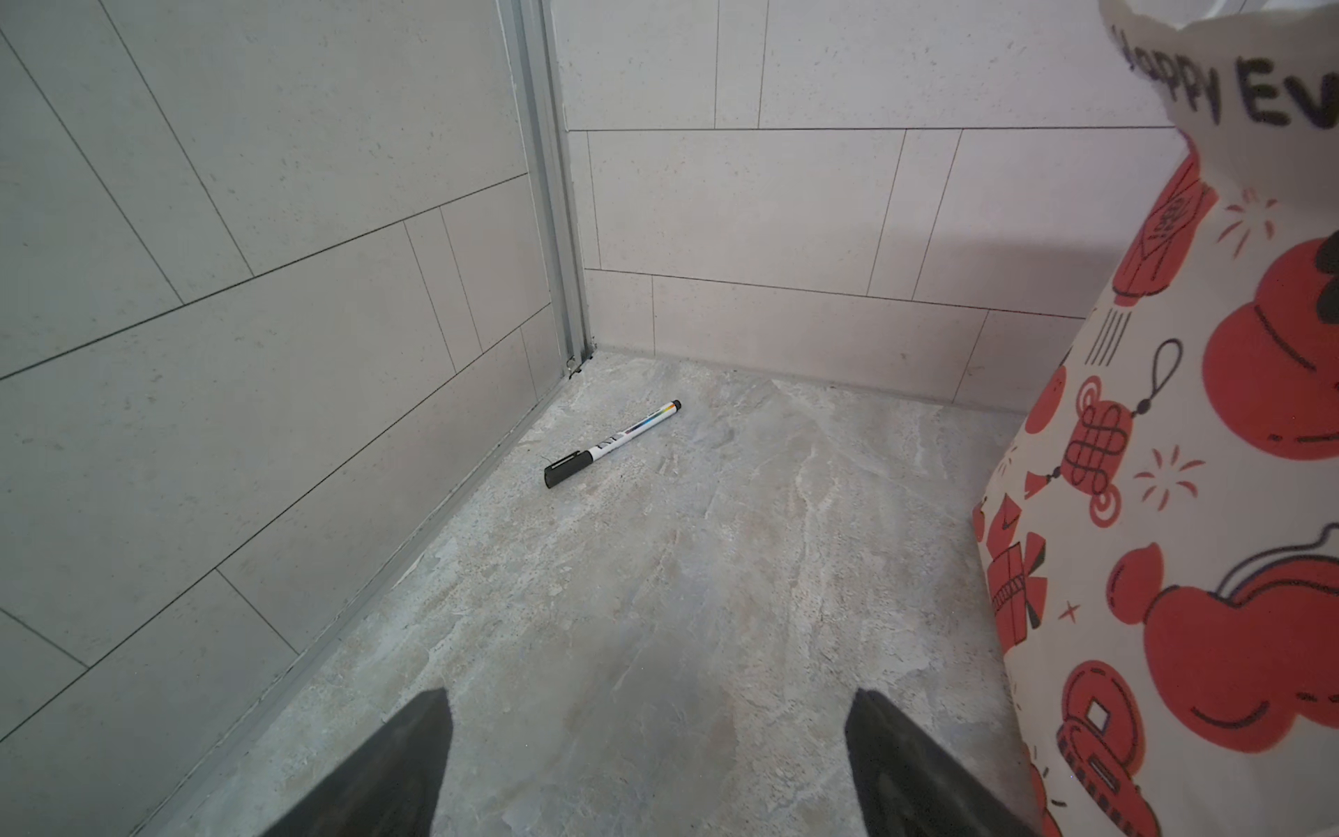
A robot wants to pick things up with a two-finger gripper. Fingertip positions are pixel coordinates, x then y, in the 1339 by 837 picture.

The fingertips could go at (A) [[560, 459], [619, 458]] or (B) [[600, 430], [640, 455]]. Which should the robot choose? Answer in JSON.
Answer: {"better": "B", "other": "slips"}

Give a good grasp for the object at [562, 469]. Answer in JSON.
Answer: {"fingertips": [[593, 435], [646, 452]]}

